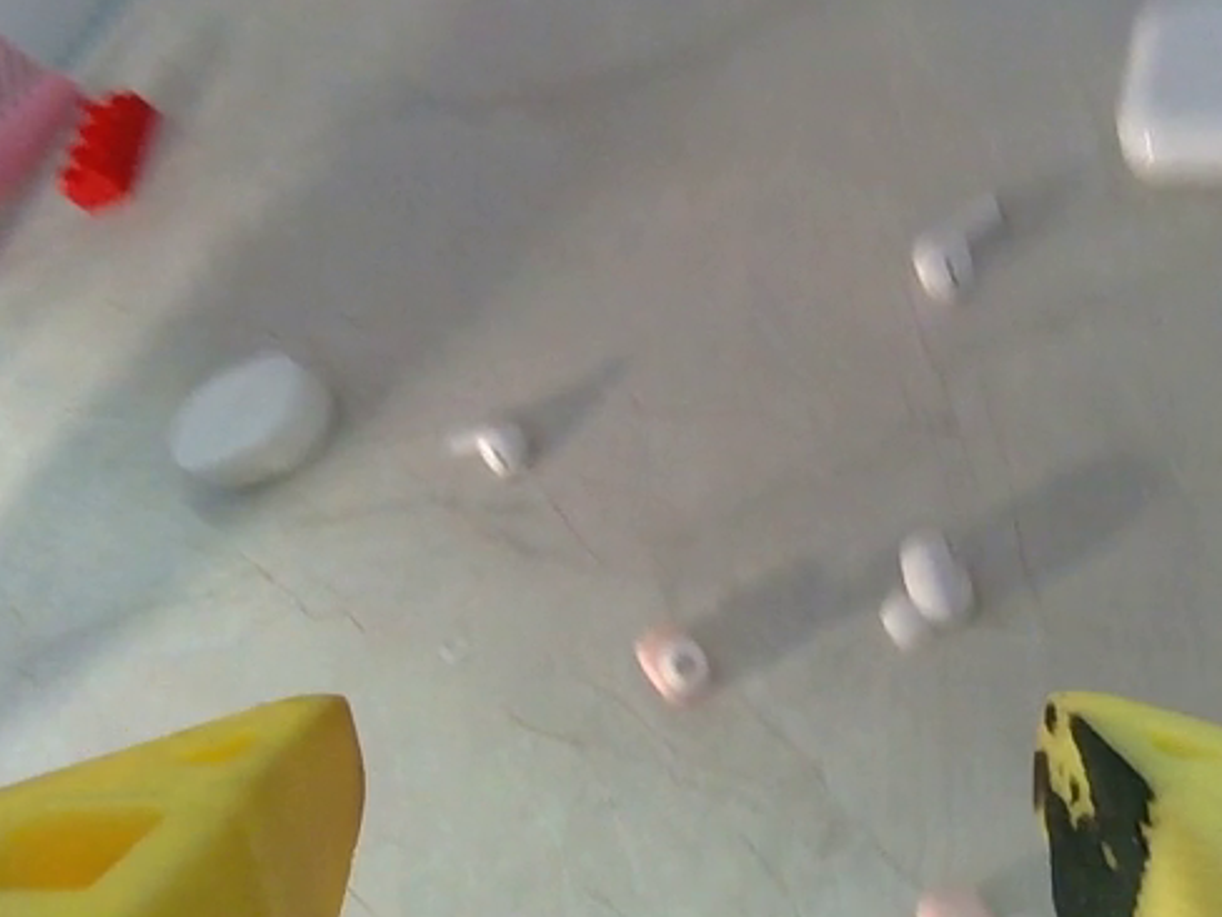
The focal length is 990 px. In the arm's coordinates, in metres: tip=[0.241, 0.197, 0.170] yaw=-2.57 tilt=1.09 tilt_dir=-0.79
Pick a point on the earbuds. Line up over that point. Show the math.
Earbuds: at (925, 577)
Spot straight below the gripper: (964, 904)
Offset right in the image: about 0.004 m
Offset up in the image: about 0.069 m
Image right, in the arm's axes = (cos(yaw), sin(yaw)) = (cos(-2.57), sin(-2.57)) = (-0.841, -0.541)
Image up, in the arm's axes = (-sin(yaw), cos(yaw)) = (0.541, -0.841)
Move = offset right * image right + offset up * image up = 0.004 * (-0.841, -0.541) + 0.069 * (0.541, -0.841) = (0.034, -0.060) m
Target = tip + move = (0.241, 0.197) + (0.034, -0.060) = (0.275, 0.137) m
Distance to move = sqrt(0.034^2 + (-0.060)^2) = 0.069 m
Lined up before moving (within 0.02 m)? 0.069 >= 0.02, so no
